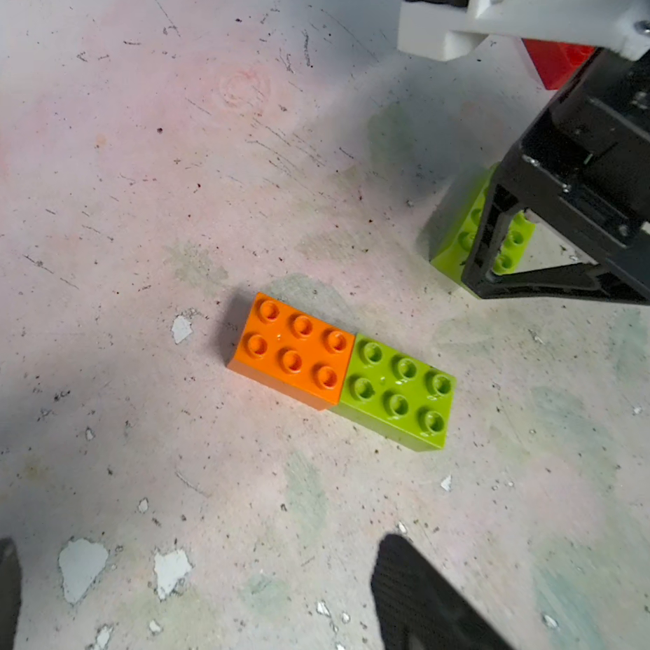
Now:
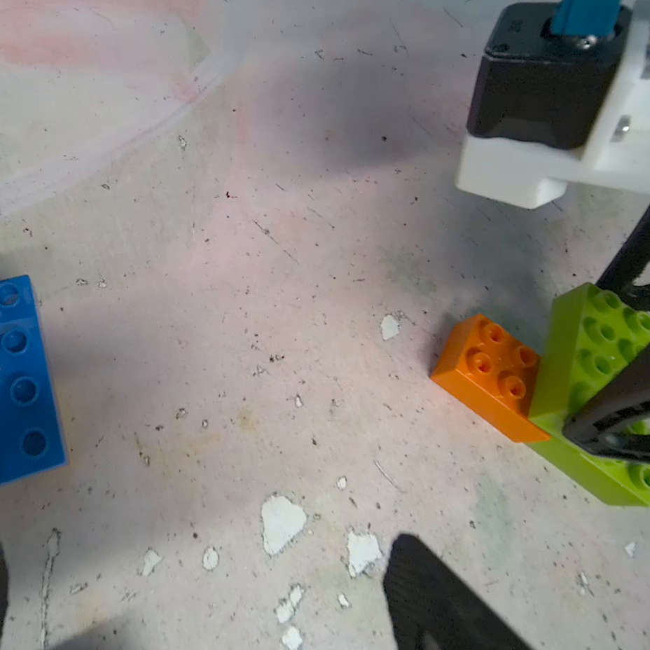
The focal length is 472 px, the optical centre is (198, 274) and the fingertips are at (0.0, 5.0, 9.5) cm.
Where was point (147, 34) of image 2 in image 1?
out of view
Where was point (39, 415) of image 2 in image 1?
out of view
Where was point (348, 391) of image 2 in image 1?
[142, 407]
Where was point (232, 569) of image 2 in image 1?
[31, 631]
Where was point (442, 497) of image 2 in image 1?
[250, 489]
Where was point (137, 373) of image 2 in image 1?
out of view
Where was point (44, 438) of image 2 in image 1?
out of view
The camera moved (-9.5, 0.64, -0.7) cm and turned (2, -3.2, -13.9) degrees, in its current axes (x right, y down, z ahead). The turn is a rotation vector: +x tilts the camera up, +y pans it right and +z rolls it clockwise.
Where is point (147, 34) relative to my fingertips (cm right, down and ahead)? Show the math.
Match in image 1: out of view, so can't triangulate
Depth by eye ≈ 27.0 cm
Right of the camera ≈ -2.9 cm
Down from the camera ≈ -12.9 cm
From the fingertips = (right, down, depth) - fingertips = (-2.9, -12.9, 27.0) - (0.0, 5.0, 9.5) = (-2.9, -17.9, 17.5) cm
Between the fingers? no
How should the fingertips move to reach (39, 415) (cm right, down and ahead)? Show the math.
Match in image 1: out of view, so can't triangulate
Depth by eye ≈ 15.7 cm
Right of the camera ≈ -5.3 cm
Down from the camera ≈ 4.3 cm
From the fingertips = (right, down, depth) - fingertips = (-5.3, 4.3, 15.7) - (0.0, 5.0, 9.5) = (-5.3, -0.7, 6.2) cm
Between the fingers? no
